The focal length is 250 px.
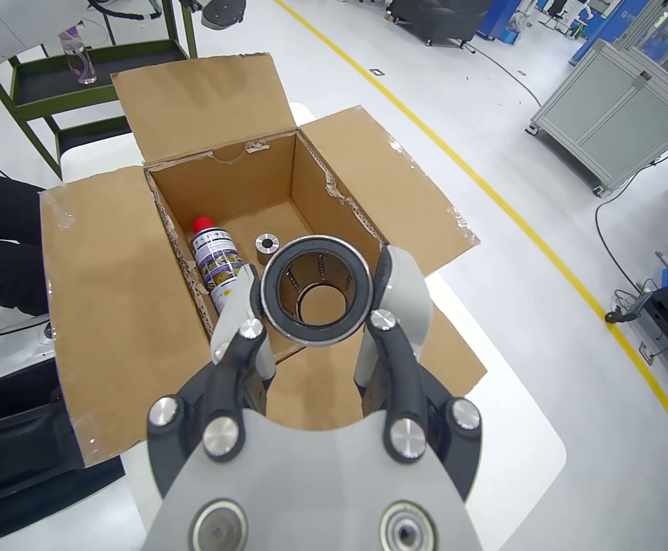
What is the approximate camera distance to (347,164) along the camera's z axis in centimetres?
36.6

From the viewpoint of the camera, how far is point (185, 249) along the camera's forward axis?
329mm

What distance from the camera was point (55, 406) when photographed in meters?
0.558

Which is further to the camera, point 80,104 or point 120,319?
point 80,104

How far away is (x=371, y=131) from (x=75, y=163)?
583mm

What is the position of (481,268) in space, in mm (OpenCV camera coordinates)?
(910, 11, 1377)

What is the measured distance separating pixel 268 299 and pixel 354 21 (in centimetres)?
411.0

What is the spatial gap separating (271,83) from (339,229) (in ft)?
0.813

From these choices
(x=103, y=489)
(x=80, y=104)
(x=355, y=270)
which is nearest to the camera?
(x=355, y=270)

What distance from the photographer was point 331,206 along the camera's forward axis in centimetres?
39.4

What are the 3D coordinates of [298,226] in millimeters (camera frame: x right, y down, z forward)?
(-48, -79, 496)

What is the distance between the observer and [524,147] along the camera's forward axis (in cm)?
214.6

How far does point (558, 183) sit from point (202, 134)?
280.9cm

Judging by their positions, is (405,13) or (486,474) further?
(405,13)

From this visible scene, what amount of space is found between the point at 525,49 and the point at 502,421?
6.070 metres

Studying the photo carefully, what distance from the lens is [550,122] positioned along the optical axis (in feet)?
6.937

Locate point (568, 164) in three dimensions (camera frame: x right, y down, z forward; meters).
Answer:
(2.385, -0.993, 2.183)

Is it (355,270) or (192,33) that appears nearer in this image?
(355,270)

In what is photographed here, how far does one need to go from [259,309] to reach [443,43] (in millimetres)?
4538

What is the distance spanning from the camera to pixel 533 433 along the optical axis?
385 millimetres

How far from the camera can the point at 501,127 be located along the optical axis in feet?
7.342

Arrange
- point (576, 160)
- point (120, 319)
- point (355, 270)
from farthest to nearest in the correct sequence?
point (576, 160)
point (120, 319)
point (355, 270)

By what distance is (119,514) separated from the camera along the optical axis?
0.481 metres
